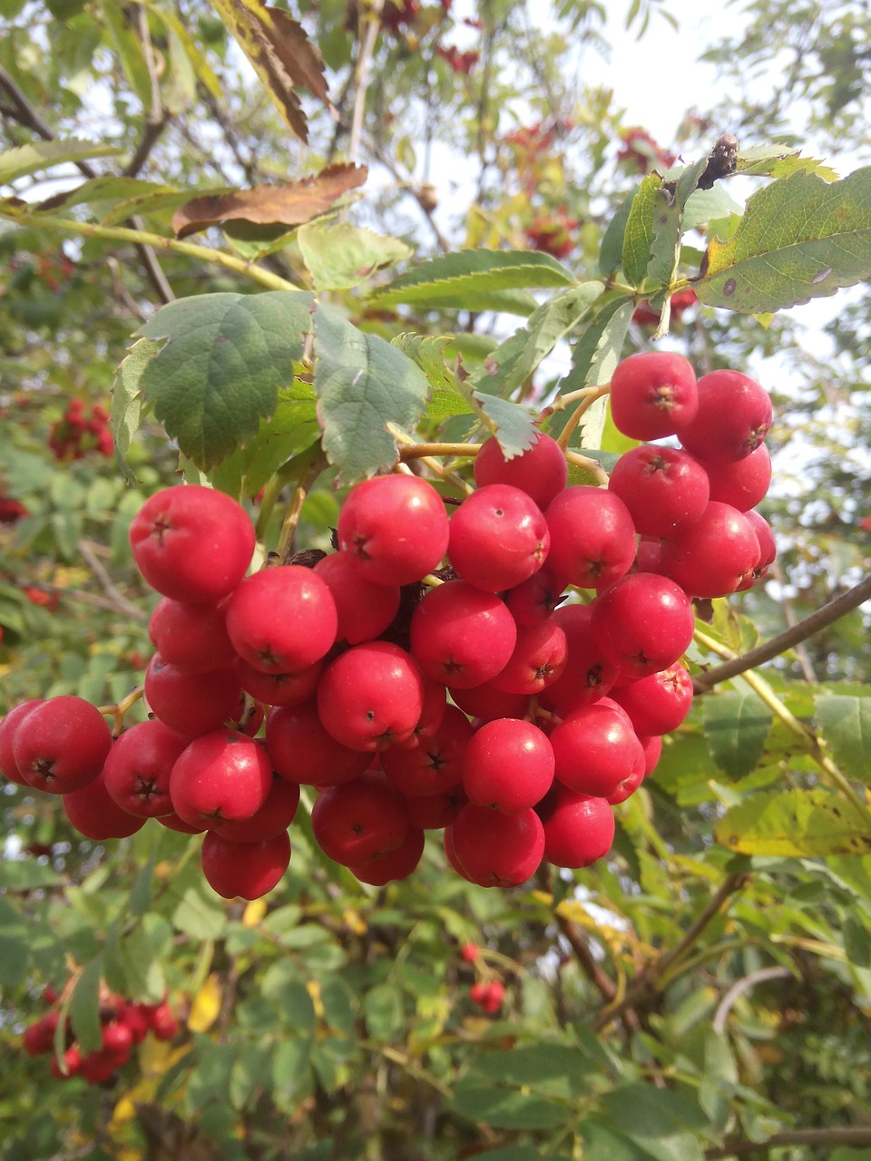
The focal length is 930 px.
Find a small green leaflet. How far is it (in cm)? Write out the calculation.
Pixel: (479, 280)
Edge pixels: (376, 297), (567, 270)
Apparent span = √((567 − 376)² + (297 − 270)²) = 193 px
Real span ≈ 2.3 cm
Distance from the camera = focal length × real span / apparent span = 930 × 2.3 / 193 = 11.1 cm
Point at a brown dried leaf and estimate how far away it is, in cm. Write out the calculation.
Pixel: (269, 201)
Edge pixels: (172, 222), (365, 180)
Apparent span = √((365 − 172)² + (222 − 180)²) = 198 px
Real span ≈ 2.4 cm
Distance from the camera = focal length × real span / apparent span = 930 × 2.4 / 198 = 11.3 cm
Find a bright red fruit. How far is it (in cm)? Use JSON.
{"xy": [191, 542], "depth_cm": 6.5}
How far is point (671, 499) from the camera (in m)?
0.071
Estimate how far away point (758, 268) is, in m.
0.082
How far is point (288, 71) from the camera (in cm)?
11.2
